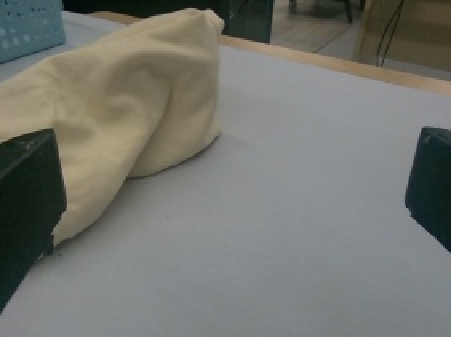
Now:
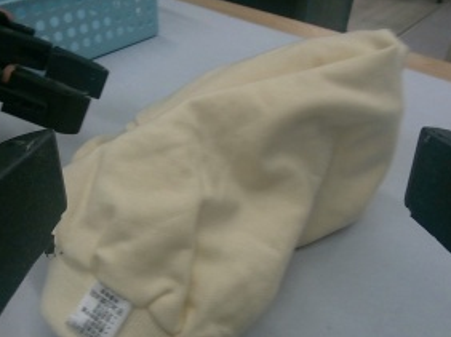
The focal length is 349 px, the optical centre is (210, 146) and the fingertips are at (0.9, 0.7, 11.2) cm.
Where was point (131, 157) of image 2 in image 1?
[2, 97]
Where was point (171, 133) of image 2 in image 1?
[34, 79]
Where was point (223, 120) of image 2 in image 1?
[75, 70]
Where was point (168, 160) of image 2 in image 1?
[30, 97]
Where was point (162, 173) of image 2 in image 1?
[25, 106]
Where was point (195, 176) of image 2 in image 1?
[51, 107]
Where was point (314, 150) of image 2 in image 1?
[149, 91]
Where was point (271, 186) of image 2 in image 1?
[118, 118]
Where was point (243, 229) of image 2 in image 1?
[95, 145]
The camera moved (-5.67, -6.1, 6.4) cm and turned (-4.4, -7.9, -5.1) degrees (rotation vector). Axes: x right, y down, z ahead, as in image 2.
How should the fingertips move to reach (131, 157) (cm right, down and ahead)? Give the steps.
Same point in image 1: (2, 97)
Lens distortion: small
Without the rotation = (2, 97) rotated by (4.4, 7.9, 5.1) degrees = (66, 58)
Disparity in y = 58 - 157 = -99 px
Pixels from centre = 58 - 146 = -88 px
Depth = (focal length × move down - pixels from centre × move ahead) / disparity = (349 × (-6.1) - (-88) × 6.4) / (-99) = (-2128.9 - (-563.2)) / (-99) = -1565.7 / (-99) = 15.8 cm
Right of the camera = (x - centre x) × depth / focal length = (131 - 210) × 15.8 / 349 = -3.6 cm
Down from the camera = (y - centre y) × depth / focal length = (157 - 146) × 15.8 / 349 = 0.5 cm
From the fingertips = (right, down, depth) - fingertips = (-3.6, 0.5, 15.8) - (0.9, 0.7, 11.2) = (-4.5, -0.2, 4.6) cm
Between the fingers? no
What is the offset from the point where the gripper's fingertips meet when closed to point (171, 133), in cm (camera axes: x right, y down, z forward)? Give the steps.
Same point in image 1: (34, 79)
Lens distortion: small
Without the rotation = (34, 79) rotated by (4.4, 7.9, 5.1) degrees = (95, 42)
Disparity in y = 42 - 133 = -91 px
Pixels from centre = 42 - 146 = -104 px
Depth = (focal length × move down - pixels from centre × move ahead) / disparity = (349 × (-6.1) - (-104) × 6.4) / (-91) = (-2128.9 - (-665.6)) / (-91) = -1463.3 / (-91) = 16.1 cm
Right of the camera = (x - centre x) × depth / focal length = (171 - 210) × 16.1 / 349 = -1.8 cm
Down from the camera = (y - centre y) × depth / focal length = (133 - 146) × 16.1 / 349 = -0.6 cm
From the fingertips = (right, down, depth) - fingertips = (-1.8, -0.6, 16.1) - (0.9, 0.7, 11.2) = (-2.7, -1.3, 4.9) cm
Between the fingers? no
